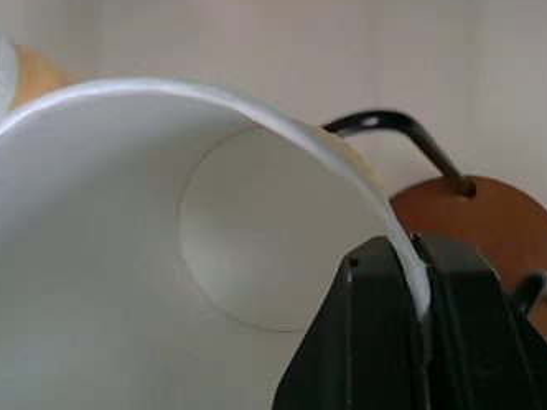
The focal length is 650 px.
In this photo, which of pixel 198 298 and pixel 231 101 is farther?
pixel 198 298

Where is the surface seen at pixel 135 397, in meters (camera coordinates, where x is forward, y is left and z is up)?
(0.121, 0.025, -0.036)

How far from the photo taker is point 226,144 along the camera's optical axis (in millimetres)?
155

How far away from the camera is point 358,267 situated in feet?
0.26

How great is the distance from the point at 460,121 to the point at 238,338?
0.18 meters

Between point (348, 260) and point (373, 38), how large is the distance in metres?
0.26

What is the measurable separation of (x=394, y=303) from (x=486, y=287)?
1.1 cm

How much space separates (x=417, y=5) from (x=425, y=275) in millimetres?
265

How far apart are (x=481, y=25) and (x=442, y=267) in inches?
9.91

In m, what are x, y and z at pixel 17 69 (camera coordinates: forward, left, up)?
(0.338, 0.129, 0.069)

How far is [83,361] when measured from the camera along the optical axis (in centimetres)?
11.4

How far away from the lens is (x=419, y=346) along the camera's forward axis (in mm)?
69

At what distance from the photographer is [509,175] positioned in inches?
10.99

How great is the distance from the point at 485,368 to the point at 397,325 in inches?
0.40

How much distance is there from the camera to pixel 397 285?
0.07 meters

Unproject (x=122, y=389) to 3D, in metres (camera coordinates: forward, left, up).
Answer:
(0.119, 0.027, -0.034)

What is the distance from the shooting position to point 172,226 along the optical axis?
6.25 inches

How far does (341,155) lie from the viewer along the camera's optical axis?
79 millimetres

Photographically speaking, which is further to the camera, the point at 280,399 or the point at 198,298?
the point at 198,298

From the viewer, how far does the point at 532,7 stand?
0.943 feet
